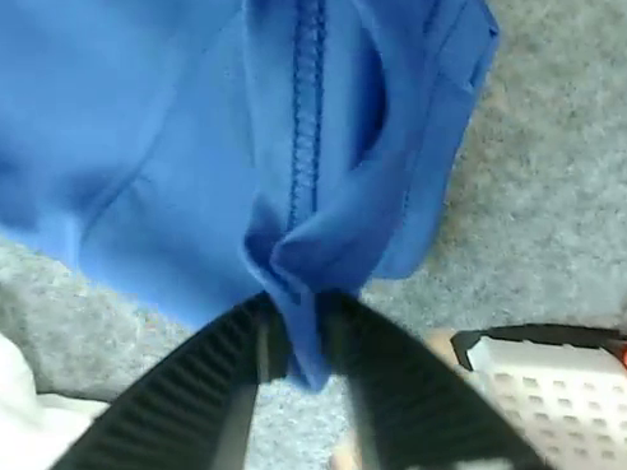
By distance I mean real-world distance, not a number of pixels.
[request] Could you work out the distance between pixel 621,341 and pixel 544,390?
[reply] about 3.8 centimetres
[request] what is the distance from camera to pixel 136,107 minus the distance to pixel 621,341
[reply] about -4.4 centimetres
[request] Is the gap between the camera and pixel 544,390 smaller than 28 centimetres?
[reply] yes
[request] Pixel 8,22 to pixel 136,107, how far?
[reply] about 4.1 centimetres
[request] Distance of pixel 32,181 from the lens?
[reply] about 18.0 centimetres
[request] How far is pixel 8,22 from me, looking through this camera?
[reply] about 16.3 centimetres
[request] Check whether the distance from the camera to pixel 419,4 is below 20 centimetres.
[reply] yes
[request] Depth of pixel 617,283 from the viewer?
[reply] about 20.8 centimetres
